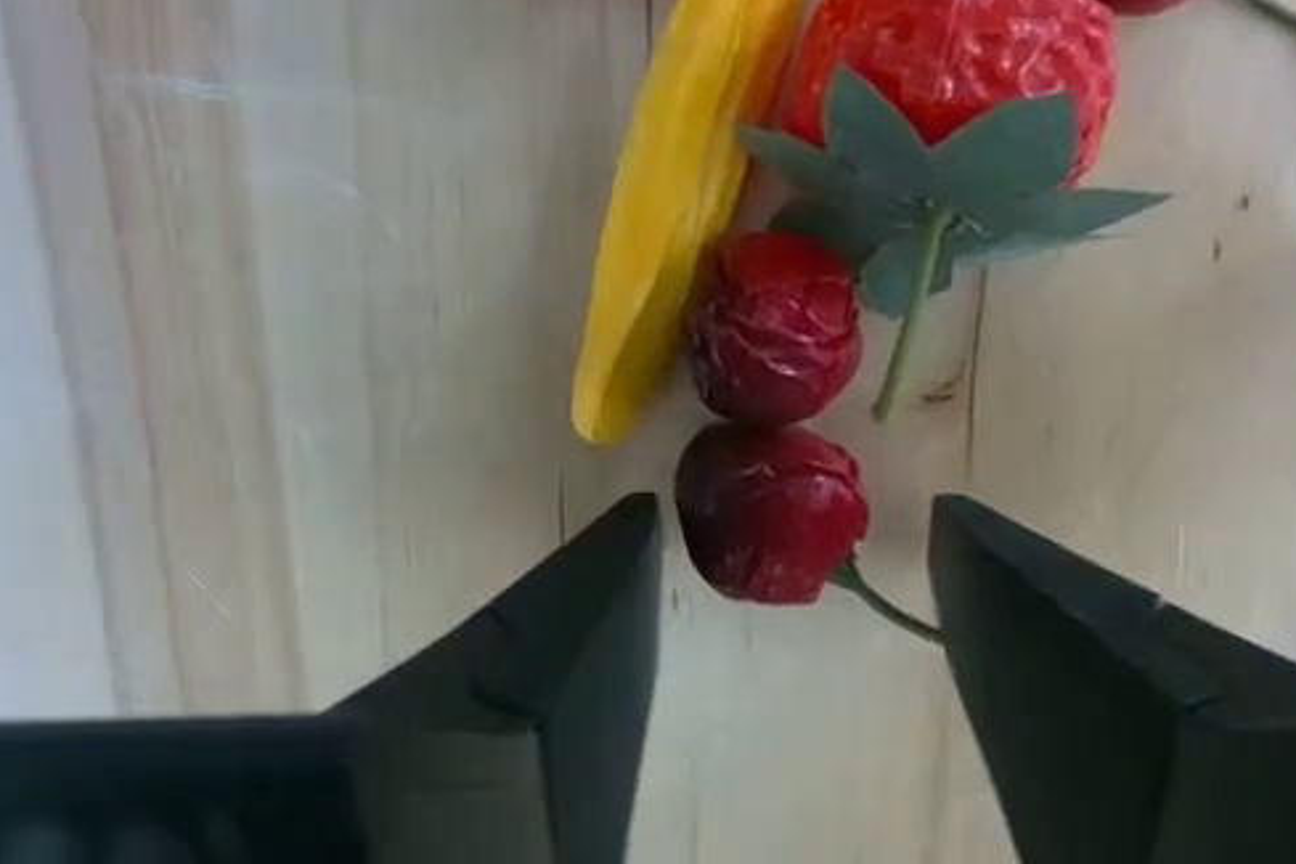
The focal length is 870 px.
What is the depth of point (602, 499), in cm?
11.2
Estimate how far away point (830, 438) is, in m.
0.110
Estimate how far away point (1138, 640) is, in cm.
6.8
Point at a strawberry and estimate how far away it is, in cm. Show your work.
Position in the image: (966, 19)
Edges: (815, 13), (1114, 57)
Apparent span = √((1114 - 815)² + (57 - 13)²) = 302 px
Actual span ≈ 2.7 cm
Distance from the camera = focal length × actual span / apparent span = 870 × 2.7 / 302 = 7.8 cm
